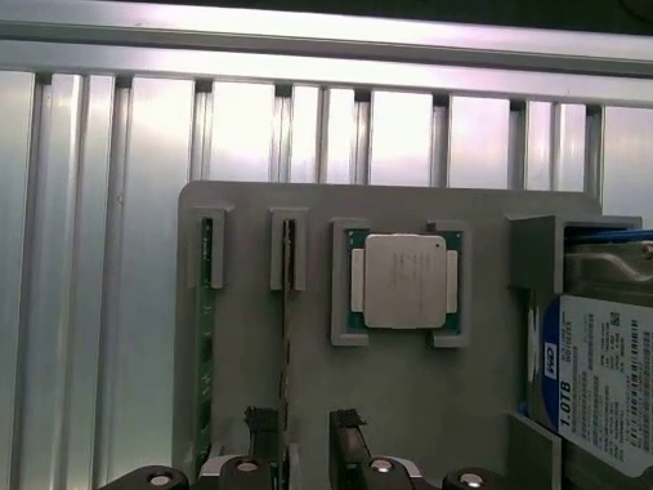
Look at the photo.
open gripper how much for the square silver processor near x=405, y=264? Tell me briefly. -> Best guess: 3.8 centimetres.
